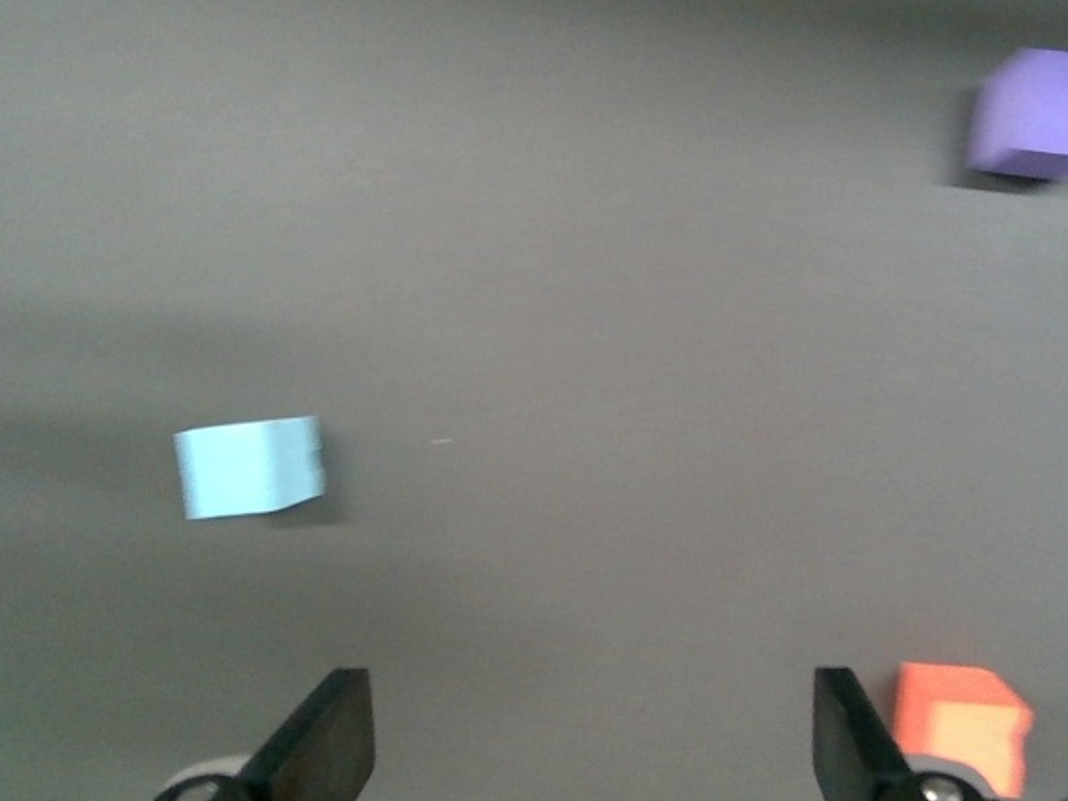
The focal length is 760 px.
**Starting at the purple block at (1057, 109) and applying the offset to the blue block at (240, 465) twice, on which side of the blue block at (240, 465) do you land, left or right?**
Left.

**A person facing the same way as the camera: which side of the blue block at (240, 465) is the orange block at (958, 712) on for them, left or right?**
Right.

